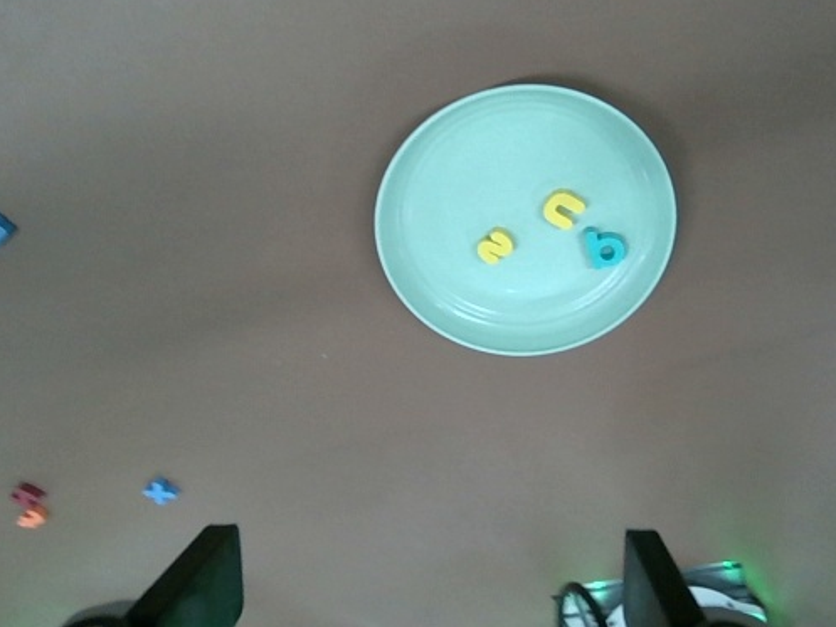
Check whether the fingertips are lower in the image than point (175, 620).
No
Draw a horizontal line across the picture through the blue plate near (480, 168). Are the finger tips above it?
No
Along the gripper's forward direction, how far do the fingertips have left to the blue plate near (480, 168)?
Roughly 11.0 in
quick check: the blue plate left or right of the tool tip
Right
